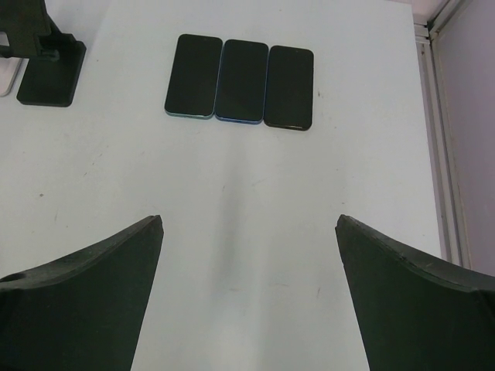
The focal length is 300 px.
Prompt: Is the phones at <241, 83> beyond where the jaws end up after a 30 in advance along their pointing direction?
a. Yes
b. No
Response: b

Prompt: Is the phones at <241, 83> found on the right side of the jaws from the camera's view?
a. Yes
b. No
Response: b

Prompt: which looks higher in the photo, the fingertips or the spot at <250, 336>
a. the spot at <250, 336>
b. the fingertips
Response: b

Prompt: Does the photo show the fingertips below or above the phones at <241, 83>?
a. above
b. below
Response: b

